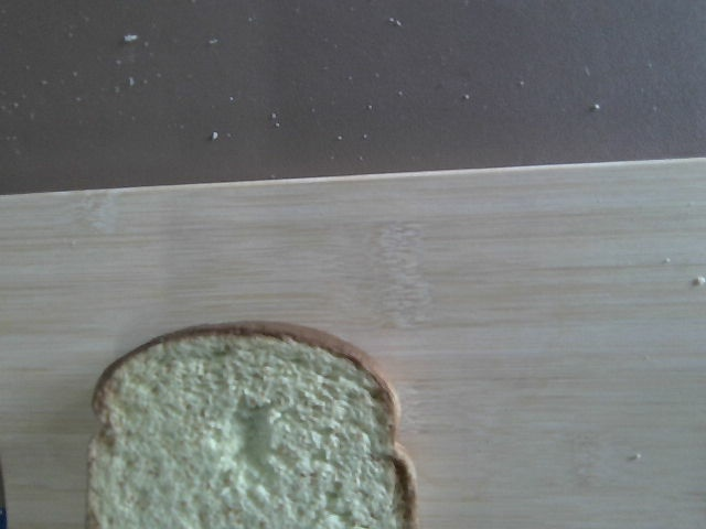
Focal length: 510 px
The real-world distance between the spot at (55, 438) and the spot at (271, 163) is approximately 13.7 cm.
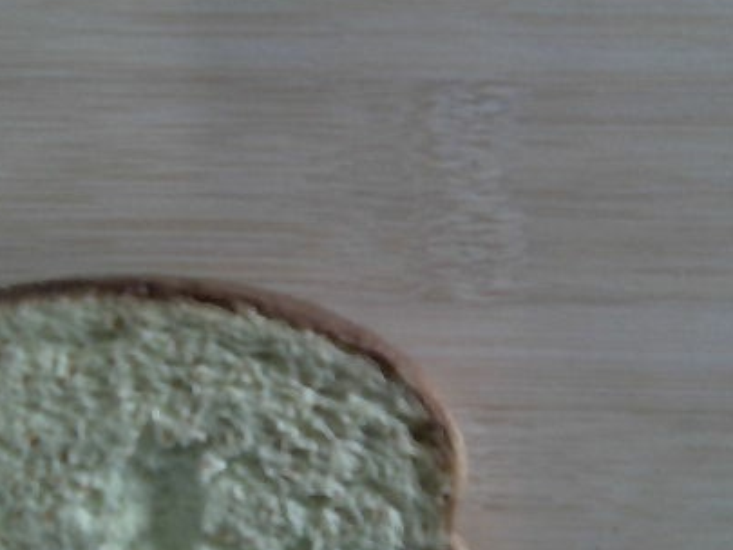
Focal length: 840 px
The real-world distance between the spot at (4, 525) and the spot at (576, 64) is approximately 12.8 cm.
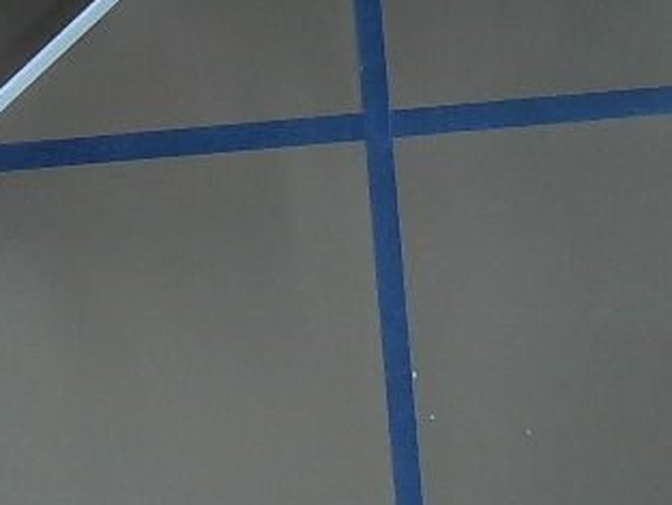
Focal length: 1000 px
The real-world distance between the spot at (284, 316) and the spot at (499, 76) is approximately 11.6 cm.
